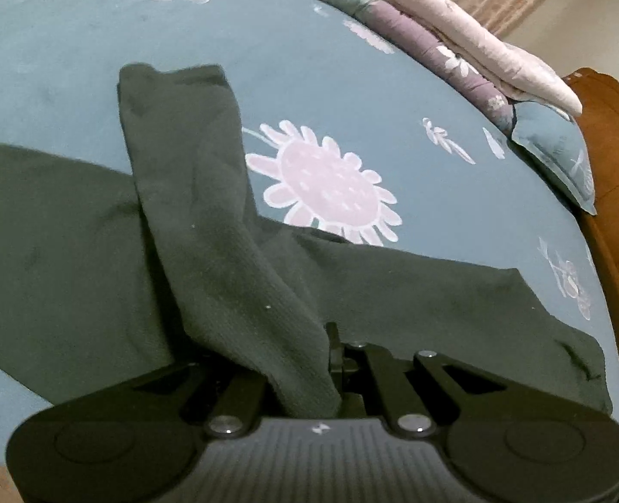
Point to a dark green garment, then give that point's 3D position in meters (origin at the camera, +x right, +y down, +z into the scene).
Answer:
[56,243], at (-0.132, -0.004, 0.129)

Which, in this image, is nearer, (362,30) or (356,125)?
(356,125)

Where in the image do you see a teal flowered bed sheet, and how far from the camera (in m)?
[367, 71], 0.475 m

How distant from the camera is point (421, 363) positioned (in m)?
0.088

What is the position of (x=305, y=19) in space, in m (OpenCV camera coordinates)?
(-0.012, -0.453, 0.507)

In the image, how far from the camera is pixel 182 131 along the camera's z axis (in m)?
0.199

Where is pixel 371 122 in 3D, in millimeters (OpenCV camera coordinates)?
(75, -158, 366)

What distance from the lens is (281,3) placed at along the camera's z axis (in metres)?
0.513

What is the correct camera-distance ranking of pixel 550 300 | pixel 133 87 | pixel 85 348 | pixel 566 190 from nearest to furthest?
pixel 85 348, pixel 133 87, pixel 550 300, pixel 566 190

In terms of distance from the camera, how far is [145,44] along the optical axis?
0.822ft

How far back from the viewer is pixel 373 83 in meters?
0.450

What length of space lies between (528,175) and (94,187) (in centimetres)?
88.7

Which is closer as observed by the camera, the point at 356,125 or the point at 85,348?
the point at 85,348

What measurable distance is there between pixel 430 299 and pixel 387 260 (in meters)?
0.044

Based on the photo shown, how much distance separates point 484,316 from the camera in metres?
0.242

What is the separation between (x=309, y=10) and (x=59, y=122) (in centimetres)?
61.5

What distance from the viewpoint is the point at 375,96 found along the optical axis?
1.381 feet

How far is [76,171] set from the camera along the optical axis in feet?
0.498

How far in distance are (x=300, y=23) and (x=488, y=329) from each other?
557 millimetres
